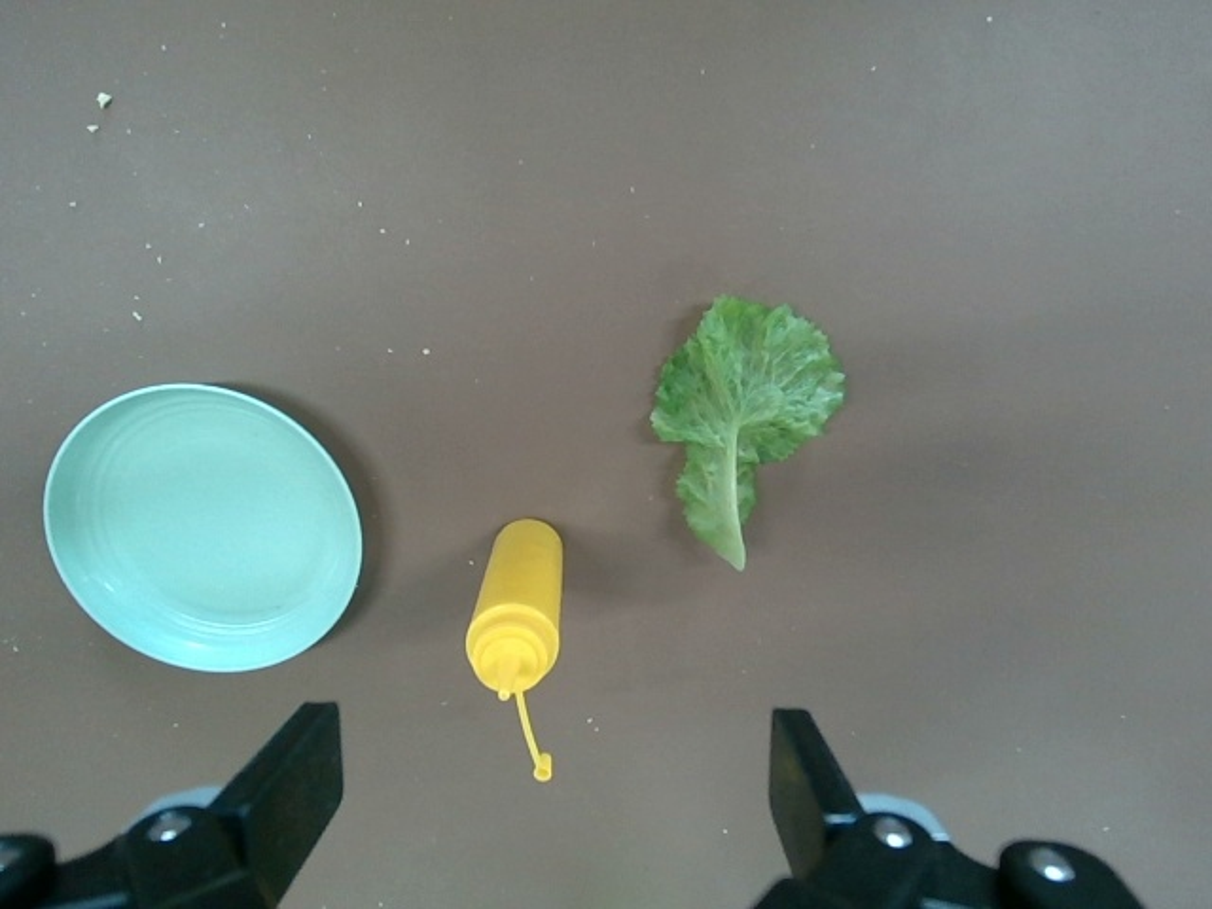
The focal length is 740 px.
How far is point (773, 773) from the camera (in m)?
0.145
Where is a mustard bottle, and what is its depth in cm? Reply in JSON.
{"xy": [516, 620], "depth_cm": 36.2}
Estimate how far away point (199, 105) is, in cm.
42.2
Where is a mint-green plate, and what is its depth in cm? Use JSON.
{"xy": [203, 531], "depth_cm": 48.8}
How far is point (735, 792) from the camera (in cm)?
57.0
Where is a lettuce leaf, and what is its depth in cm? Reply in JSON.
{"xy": [754, 383], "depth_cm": 46.5}
